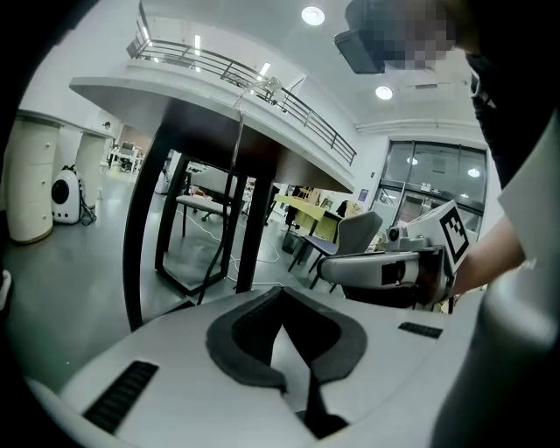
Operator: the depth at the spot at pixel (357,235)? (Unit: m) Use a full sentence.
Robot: The range from the camera to the spot at pixel (357,235) is 0.870 metres.
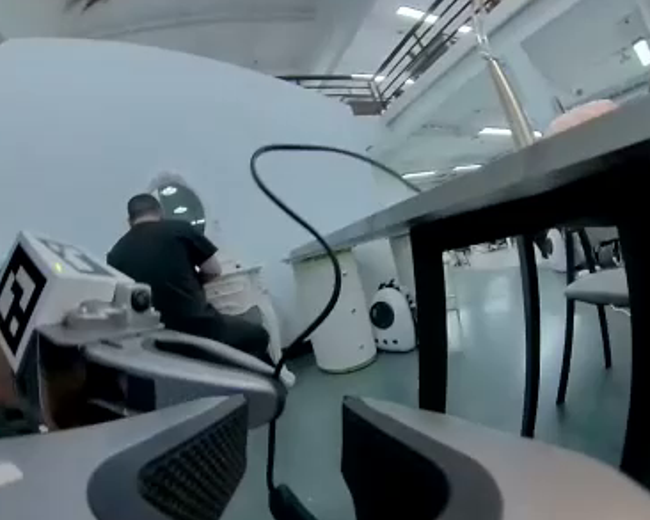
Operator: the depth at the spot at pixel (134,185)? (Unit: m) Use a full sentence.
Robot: The range from the camera to the spot at pixel (134,185) is 1.607 metres.
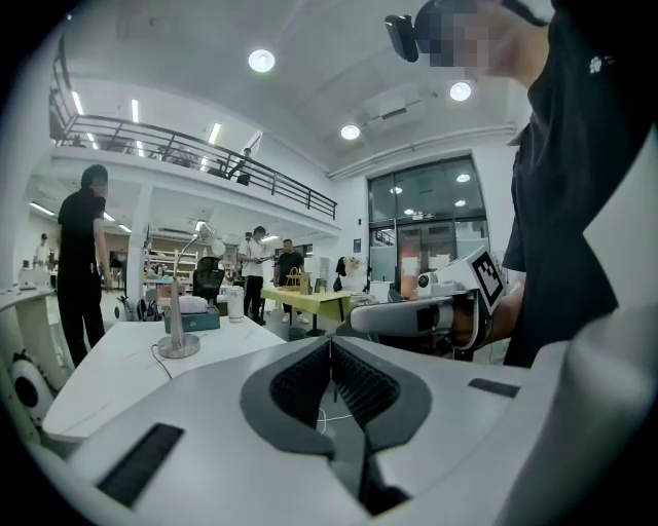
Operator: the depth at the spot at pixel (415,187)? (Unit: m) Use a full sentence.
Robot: The range from the camera to the spot at pixel (415,187) is 4.193 metres.
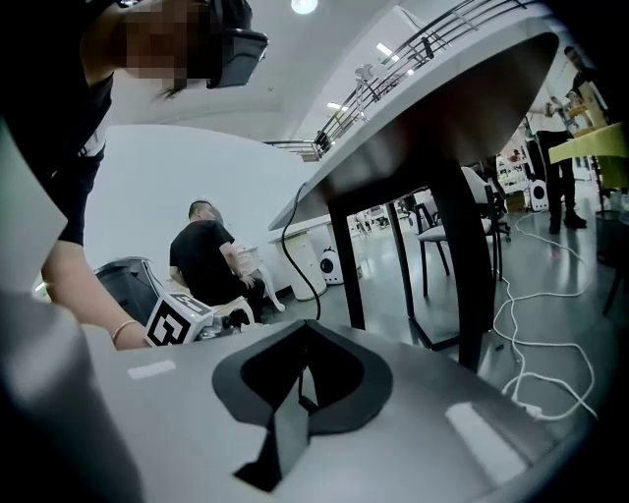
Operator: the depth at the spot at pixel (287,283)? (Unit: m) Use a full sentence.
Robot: The range from the camera to the spot at pixel (287,283) is 2.044 metres.
